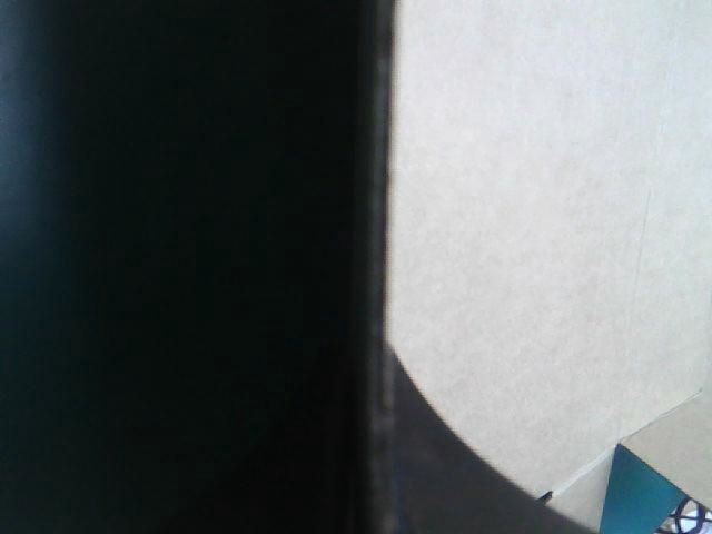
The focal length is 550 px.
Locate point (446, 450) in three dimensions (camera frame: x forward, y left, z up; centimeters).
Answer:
(7.6, -1.3, -2.9)

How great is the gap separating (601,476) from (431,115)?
0.781 feet

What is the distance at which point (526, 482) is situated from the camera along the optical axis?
0.249m

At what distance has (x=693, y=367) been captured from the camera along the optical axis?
35.2cm

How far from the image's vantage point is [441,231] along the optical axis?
6.94 inches

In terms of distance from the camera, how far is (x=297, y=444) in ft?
0.257

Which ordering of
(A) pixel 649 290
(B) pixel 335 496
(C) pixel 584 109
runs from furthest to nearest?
(A) pixel 649 290 → (C) pixel 584 109 → (B) pixel 335 496

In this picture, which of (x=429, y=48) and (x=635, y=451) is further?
(x=635, y=451)

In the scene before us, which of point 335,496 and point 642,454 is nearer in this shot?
point 335,496

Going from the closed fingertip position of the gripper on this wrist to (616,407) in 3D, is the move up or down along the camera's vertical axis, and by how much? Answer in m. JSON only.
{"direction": "down", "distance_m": 0.057}

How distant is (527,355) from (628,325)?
0.085 m

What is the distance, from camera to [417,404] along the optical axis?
0.089 meters

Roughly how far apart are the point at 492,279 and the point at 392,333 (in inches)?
1.94

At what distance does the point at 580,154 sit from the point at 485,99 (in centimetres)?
6.3

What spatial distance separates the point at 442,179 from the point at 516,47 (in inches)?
2.01

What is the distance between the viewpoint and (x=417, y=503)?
6.3 centimetres

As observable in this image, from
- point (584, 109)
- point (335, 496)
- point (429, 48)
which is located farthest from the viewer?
point (584, 109)

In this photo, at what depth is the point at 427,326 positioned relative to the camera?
0.598 feet

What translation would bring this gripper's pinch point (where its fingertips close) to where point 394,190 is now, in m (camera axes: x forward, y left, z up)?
(0.039, -0.011, 0.046)

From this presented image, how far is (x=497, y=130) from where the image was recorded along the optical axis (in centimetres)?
18.2

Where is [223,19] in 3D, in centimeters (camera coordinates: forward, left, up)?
(11.3, 2.6, 4.5)

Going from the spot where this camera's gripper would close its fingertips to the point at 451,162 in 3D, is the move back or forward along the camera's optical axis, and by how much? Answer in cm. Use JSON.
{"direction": "forward", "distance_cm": 5.2}

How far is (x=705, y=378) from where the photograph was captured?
37.2 centimetres

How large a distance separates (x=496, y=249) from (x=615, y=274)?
0.094m

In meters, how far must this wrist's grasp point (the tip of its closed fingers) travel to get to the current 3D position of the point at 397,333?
0.055

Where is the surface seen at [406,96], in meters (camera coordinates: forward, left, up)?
(0.154, -0.015, 0.040)

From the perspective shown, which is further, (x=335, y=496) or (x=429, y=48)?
(x=429, y=48)
